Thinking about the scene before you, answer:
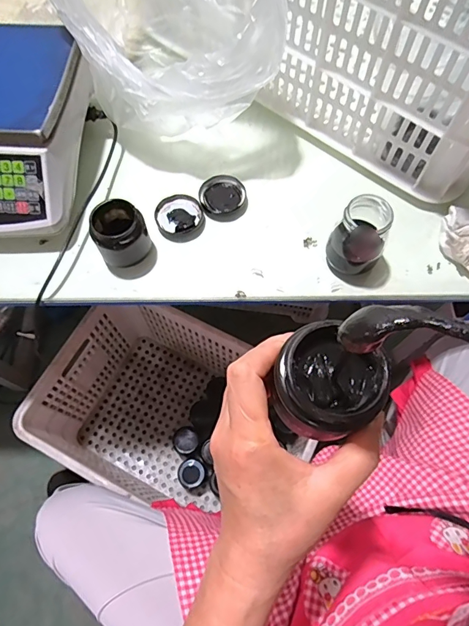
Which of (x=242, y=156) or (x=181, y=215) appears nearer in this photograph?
(x=181, y=215)

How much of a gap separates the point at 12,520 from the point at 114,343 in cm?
47.9

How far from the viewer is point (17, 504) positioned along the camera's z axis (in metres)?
1.00

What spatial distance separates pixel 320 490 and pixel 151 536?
0.39 metres

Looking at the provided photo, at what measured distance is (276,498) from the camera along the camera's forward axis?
0.755 feet

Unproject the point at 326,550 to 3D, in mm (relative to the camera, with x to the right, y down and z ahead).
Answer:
(100, 259, 455)

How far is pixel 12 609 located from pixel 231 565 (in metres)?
0.98

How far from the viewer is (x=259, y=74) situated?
500mm

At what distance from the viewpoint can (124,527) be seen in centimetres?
53.8

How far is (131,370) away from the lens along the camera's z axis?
3.674ft

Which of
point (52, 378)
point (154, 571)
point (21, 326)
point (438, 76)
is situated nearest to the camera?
point (438, 76)

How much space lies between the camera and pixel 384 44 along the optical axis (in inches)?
18.37

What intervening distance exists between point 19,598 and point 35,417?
449 millimetres

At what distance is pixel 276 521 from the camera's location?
0.754 feet

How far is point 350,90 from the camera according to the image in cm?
54.1

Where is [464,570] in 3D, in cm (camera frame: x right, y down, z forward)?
(22.4, 25.1, 40.6)

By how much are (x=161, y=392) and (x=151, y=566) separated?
587mm

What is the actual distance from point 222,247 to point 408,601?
1.403 feet

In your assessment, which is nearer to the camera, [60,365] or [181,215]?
[181,215]

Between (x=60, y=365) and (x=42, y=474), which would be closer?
(x=60, y=365)

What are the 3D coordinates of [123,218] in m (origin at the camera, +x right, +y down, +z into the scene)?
(-0.144, -0.122, 0.540)

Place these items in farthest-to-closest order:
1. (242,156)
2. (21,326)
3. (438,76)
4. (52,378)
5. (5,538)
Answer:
(21,326)
(5,538)
(52,378)
(242,156)
(438,76)

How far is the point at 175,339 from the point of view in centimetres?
113.0
